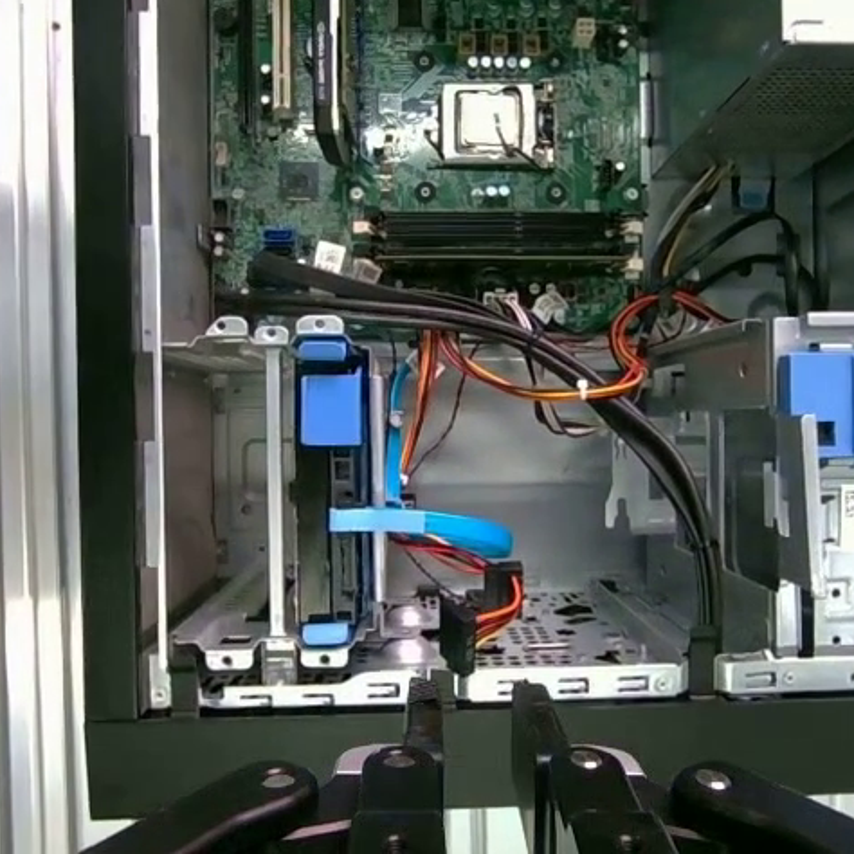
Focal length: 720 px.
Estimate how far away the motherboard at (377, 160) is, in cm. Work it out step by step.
Physical size ~ 24.2 cm
Opposite edges: (211, 160), (638, 160)
Apparent size = 638 - 211 = 427 px
Depth = focal length * physical size / apparent size = 720 * 24.2 / 427 = 40.8 cm
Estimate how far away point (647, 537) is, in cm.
41.5
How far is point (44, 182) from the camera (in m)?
0.41
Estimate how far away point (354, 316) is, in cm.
33.0
